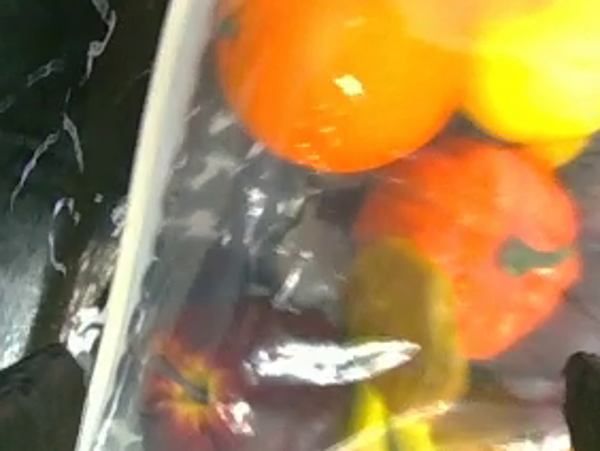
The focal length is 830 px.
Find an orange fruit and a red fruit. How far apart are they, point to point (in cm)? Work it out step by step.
Orange fruit: pixel (343, 13), depth ≈ 21.0 cm
Red fruit: pixel (239, 413), depth ≈ 23.1 cm
Offset across the image ≈ 10.9 cm
Depth offset = 23.1 - 21.0 = 2.1 cm
Distance = √(offset across the image² + depth offset²) = √(10.9² + 2.1²) = 11.1 cm
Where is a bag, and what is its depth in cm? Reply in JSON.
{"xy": [456, 152], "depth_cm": 26.9}
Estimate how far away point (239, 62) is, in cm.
22.3
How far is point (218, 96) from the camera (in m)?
0.27
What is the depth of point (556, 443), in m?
0.28
